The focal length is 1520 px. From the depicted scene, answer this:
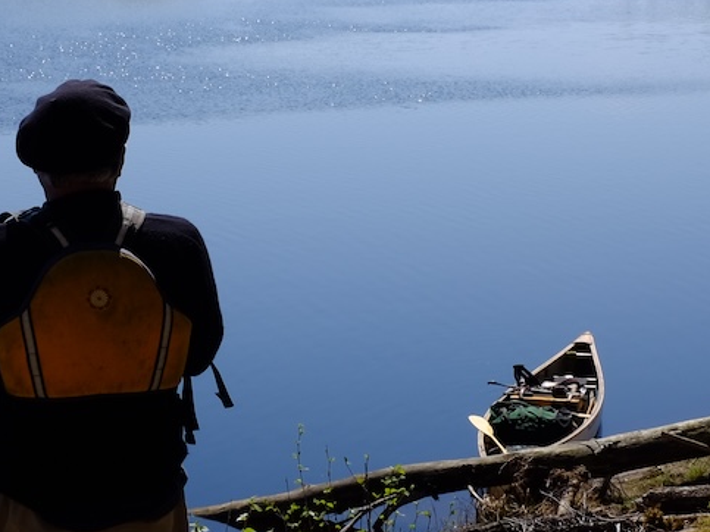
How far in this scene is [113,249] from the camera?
3.99 m

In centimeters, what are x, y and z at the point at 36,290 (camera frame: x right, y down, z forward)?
(-83, 6, 391)

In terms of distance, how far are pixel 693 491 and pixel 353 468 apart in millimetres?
3983

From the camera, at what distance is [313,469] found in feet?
42.3

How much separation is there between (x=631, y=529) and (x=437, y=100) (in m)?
25.1

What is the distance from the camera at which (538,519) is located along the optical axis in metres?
8.99

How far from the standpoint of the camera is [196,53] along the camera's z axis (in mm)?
41064

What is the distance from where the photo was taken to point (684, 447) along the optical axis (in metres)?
10.6

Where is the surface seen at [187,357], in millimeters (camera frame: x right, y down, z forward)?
(-470, 257, 4232)

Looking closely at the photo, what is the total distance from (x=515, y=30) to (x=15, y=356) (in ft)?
150

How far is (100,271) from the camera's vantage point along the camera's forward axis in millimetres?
3985

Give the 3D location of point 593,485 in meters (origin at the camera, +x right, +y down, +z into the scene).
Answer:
(1.66, 1.54, 10.66)

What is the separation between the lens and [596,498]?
1011 cm

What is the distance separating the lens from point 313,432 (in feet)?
46.2

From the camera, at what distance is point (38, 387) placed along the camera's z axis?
3980 millimetres
